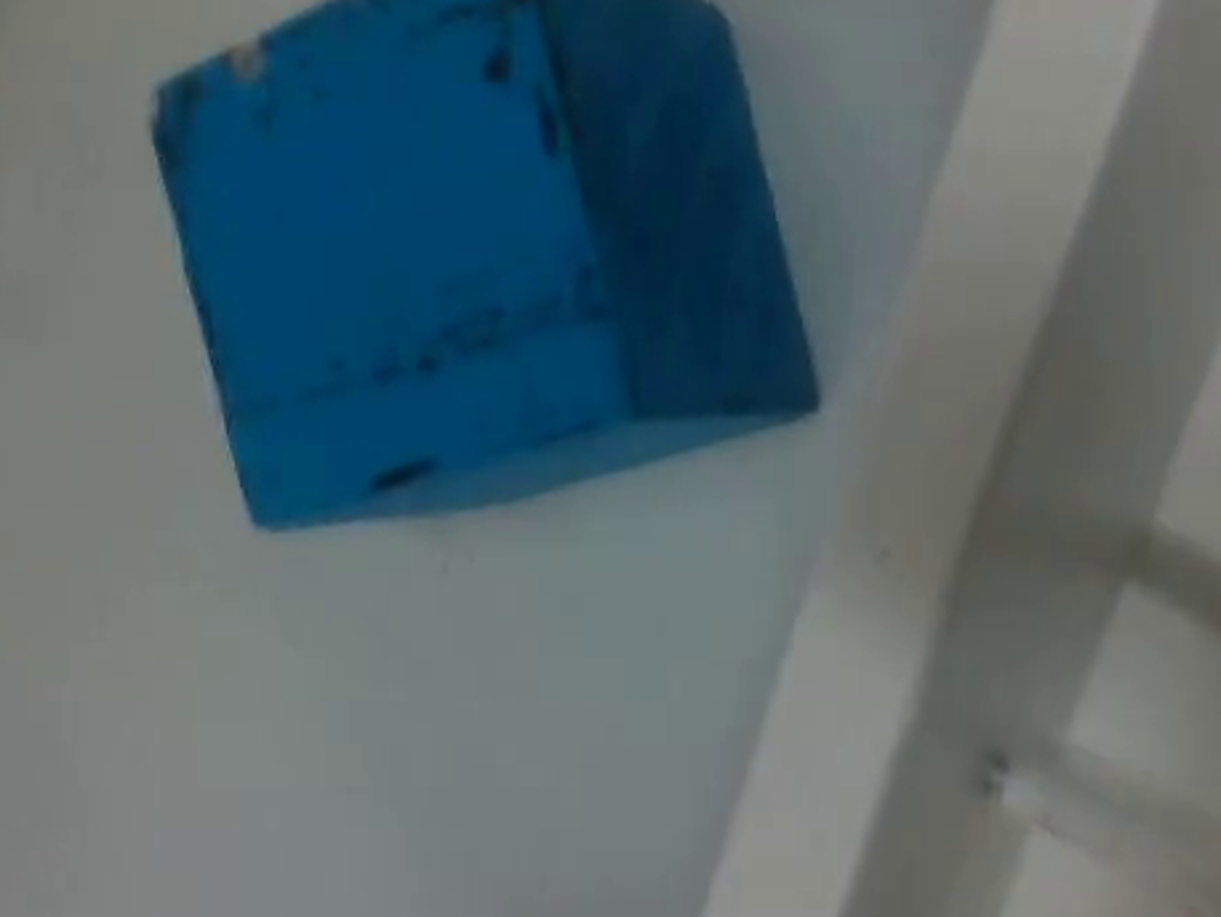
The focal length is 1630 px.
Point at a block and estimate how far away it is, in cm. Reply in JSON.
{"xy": [470, 225], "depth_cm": 16.6}
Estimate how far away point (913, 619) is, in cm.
14.3
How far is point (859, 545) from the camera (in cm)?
14.5
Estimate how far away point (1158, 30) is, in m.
0.13
